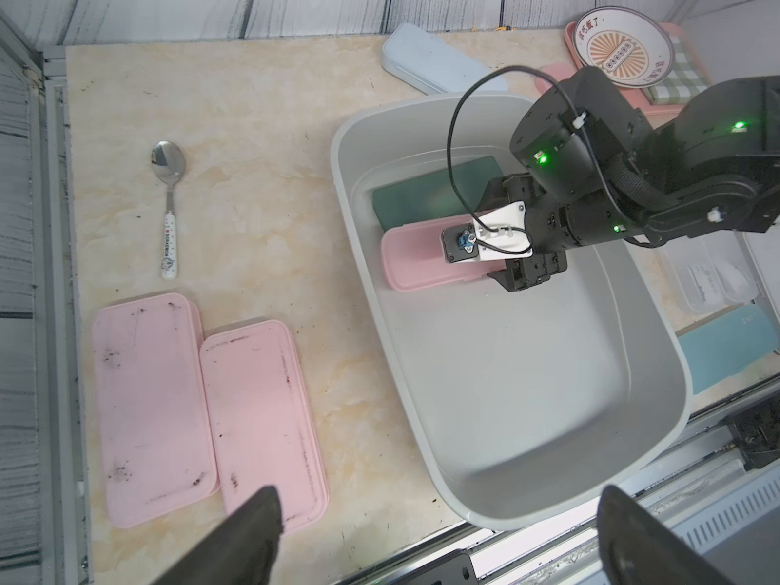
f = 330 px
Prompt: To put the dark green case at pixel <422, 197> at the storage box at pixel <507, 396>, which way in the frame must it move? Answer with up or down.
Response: down

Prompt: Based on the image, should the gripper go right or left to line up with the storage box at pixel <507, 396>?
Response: right

